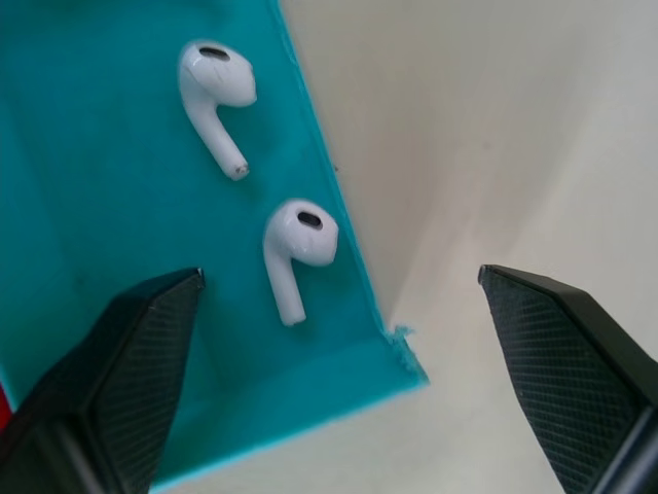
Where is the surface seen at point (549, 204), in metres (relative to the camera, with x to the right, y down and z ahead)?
(0.072, -0.013, 0.127)

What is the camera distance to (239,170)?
0.103m

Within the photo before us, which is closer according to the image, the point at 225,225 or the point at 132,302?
the point at 132,302

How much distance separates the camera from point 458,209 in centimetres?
12.1

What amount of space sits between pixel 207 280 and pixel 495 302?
0.072 metres

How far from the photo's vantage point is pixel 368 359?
103 millimetres

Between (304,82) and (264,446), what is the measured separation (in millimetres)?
92

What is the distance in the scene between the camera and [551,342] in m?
0.072

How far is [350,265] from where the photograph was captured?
112 millimetres

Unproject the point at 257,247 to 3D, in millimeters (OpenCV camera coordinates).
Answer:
(-17, 0, 109)

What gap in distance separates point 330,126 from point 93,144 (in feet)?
0.207

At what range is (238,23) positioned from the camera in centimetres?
10.7

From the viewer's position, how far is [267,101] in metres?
0.110

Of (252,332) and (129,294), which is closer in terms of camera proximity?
(129,294)

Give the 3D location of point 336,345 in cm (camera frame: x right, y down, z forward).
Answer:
(0.4, 2.7, 11.0)

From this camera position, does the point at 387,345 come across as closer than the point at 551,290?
No

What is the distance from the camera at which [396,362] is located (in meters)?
0.099

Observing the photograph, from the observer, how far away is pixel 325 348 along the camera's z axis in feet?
0.359

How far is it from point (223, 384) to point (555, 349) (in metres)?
0.076

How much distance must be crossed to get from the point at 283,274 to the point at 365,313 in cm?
2.7
